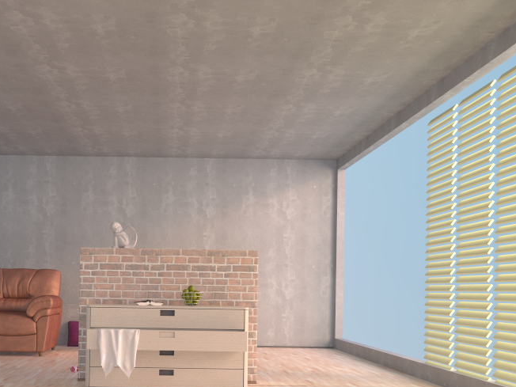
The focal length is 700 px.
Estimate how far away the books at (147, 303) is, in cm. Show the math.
Endpoints: (135, 302), (163, 303)
True size ≈ 20.8 cm
Size in pixels = √((163 - 135)² + (303 - 302)²) = 28 px
Distance = focal length · true size / size in pixels = 700 · 20.8 / 28 = 520.0 cm
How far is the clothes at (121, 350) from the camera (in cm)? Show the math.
Endpoints: (128, 328), (128, 379)
True size ≈ 35.0 cm
Size in pixels = 379 - 328 = 51 px
Distance = focal length · true size / size in pixels = 700 · 35.0 / 51 = 480.4 cm
